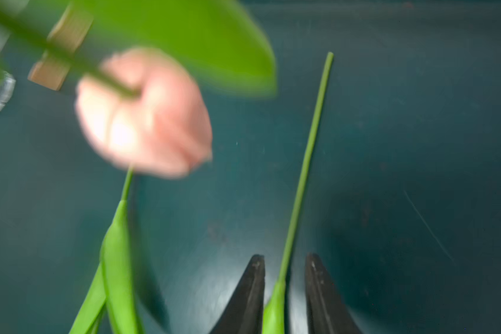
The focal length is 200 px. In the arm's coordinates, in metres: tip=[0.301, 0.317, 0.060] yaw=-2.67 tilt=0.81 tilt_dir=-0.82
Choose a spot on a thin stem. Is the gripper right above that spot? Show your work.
Thin stem: pixel (302, 182)
Where the gripper would land: (299, 254)
Gap right in the image ≈ 0.003 m
Gap up in the image ≈ 0.047 m
Image right, in the arm's axes = (cos(yaw), sin(yaw)) = (cos(-2.67), sin(-2.67)) = (-0.891, -0.454)
Image up, in the arm's axes = (-sin(yaw), cos(yaw)) = (0.454, -0.891)
Move = gap right × image right + gap up × image up = 0.003 × (-0.891, -0.454) + 0.047 × (0.454, -0.891) = (0.019, -0.043) m
New position = tip + move = (0.301, 0.317) + (0.019, -0.043) = (0.320, 0.274) m
Distance to move = √(0.019² + (-0.043)²) = 0.047 m
Lined up (within 0.02 m)? 0.047 ≥ 0.02, so no
